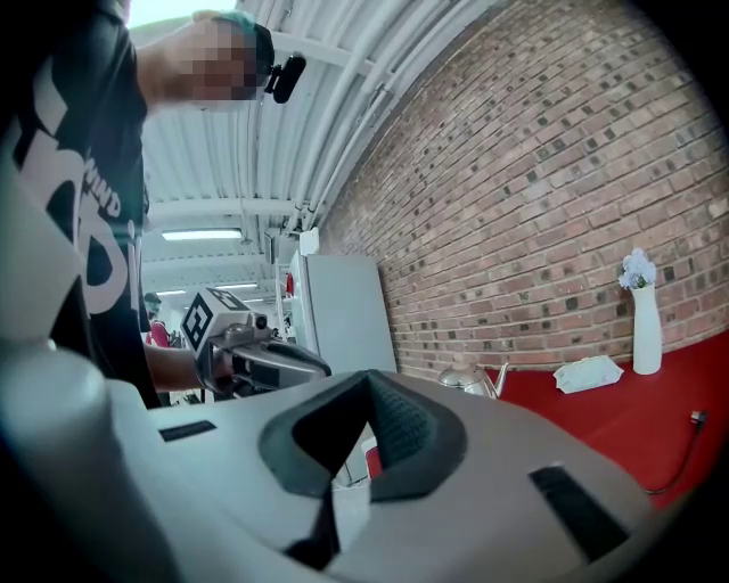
- point 340,336 or point 309,236 in front: point 340,336
- lens-to-point 285,212 distance (mm): 2294
- estimated 3D distance, point 285,212 to point 303,309 (mm): 2048
- depth at point 255,359 (mm): 147
- point 280,245 z-depth (mm): 2948
- dist point 280,245 to point 309,236 (mm): 2190
